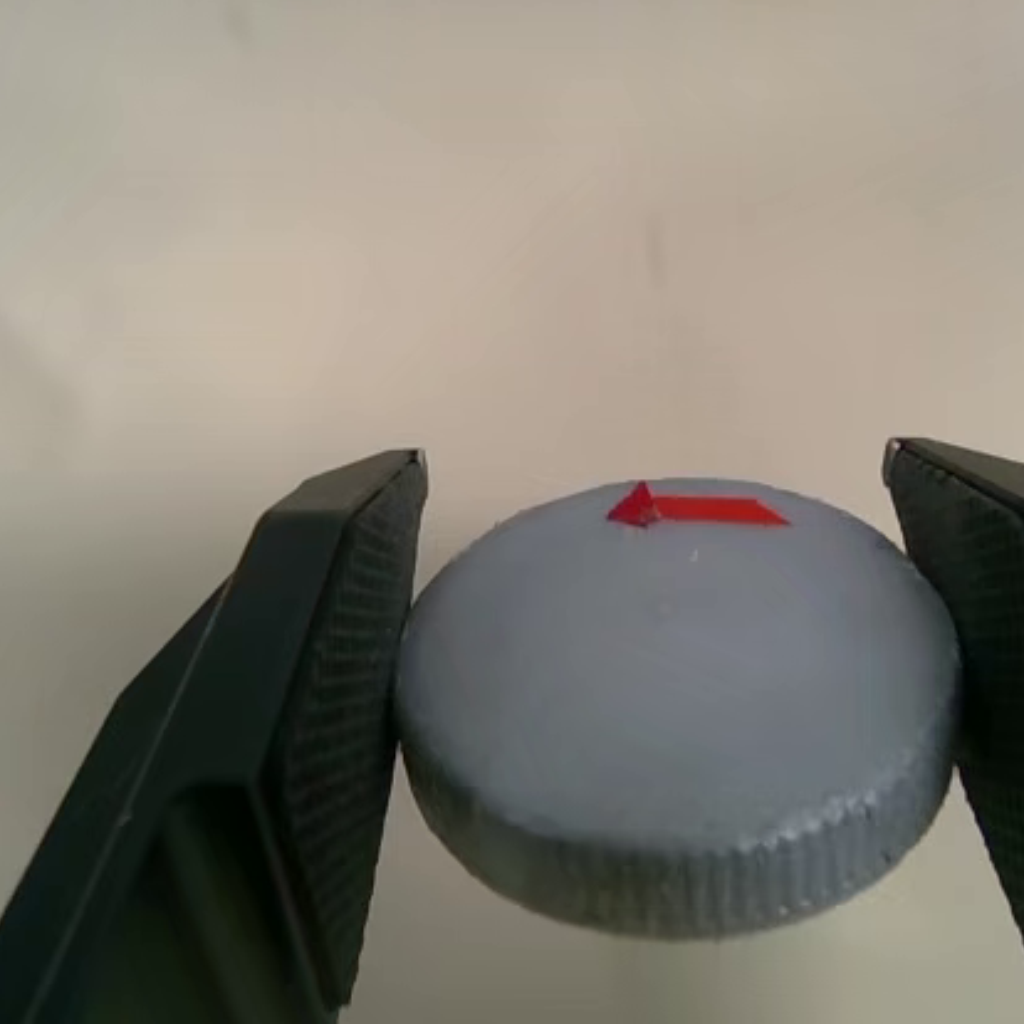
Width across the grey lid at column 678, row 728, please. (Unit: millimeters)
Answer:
43 mm.
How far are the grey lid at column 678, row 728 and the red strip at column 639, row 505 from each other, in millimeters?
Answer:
26 mm.
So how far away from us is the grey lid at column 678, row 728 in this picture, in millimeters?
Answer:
69 mm.
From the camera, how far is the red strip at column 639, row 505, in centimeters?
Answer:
9.1 cm.
